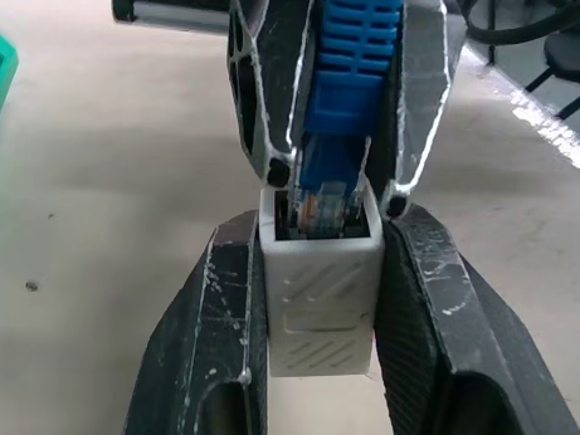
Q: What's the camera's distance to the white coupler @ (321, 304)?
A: 3.3 in.
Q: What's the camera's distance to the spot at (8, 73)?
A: 7.2 in.
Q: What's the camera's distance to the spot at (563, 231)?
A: 7.2 in.
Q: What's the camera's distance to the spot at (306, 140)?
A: 3.0 in.
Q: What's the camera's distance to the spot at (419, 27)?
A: 3.3 in.
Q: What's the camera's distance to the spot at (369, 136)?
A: 3.1 in.
